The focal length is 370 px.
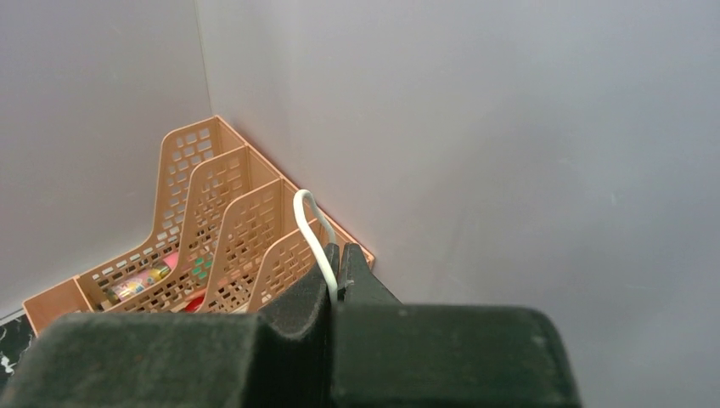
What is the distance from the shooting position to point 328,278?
101 mm

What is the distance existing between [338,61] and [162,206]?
0.390 meters

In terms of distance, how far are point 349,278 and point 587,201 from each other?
0.593ft

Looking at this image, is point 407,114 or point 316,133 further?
point 316,133

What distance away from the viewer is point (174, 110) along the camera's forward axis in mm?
577

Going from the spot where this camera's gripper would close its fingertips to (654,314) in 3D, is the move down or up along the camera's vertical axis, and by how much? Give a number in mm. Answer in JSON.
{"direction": "down", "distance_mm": 46}

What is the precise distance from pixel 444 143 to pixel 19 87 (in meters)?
0.497

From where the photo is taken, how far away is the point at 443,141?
27.3 cm

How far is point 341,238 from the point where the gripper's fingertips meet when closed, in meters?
0.288

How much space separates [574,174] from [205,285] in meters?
0.586

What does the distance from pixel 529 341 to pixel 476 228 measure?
266mm

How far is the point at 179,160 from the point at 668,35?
545 millimetres

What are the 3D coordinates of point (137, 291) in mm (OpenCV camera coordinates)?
(-353, 132, 578)

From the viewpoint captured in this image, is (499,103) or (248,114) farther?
(248,114)

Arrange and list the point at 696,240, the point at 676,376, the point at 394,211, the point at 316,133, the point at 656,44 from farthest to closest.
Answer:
the point at 316,133 → the point at 394,211 → the point at 676,376 → the point at 696,240 → the point at 656,44

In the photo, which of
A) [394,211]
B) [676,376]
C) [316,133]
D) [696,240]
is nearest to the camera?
[696,240]

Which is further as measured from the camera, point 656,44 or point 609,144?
point 609,144

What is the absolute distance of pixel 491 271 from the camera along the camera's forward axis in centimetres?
29.8

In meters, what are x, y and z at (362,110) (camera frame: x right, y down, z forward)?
(0.001, -0.085, 0.323)

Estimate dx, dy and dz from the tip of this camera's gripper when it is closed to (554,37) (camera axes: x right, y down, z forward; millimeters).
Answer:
(109, -106, 41)

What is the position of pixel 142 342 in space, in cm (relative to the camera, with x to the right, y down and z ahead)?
(-1.9, 1.2, 3.1)

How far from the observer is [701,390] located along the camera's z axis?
0.729ft

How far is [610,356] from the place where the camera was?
0.256 meters

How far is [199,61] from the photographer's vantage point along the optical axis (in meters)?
0.552

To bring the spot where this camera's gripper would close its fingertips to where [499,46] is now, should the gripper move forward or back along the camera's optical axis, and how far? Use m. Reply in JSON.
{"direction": "forward", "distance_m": 0.064}

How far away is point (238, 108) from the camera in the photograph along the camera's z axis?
0.521m

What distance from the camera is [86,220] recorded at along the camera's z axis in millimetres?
583
